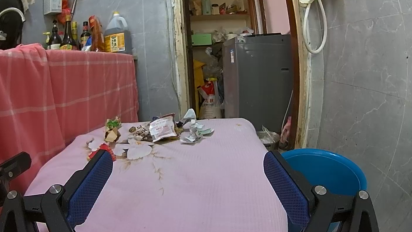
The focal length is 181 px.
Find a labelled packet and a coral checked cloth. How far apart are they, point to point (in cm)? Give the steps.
Labelled packet: pixel (162, 131), depth: about 37.2 cm
Coral checked cloth: pixel (40, 84), depth: about 29.4 cm
Gap in the image plane: about 27.9 cm
Depth gap = 37.2 - 29.4 = 7.8 cm
Straight-line distance = sqrt(gap in the image plane^2 + depth gap^2) = sqrt(27.9^2 + 7.8^2) = 29.0 cm
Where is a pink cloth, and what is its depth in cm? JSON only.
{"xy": [193, 190], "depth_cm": 21.8}
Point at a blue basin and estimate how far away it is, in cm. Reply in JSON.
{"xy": [325, 172], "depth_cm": 37.7}
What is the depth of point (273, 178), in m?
0.09
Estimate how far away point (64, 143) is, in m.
0.40
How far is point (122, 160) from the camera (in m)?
0.30
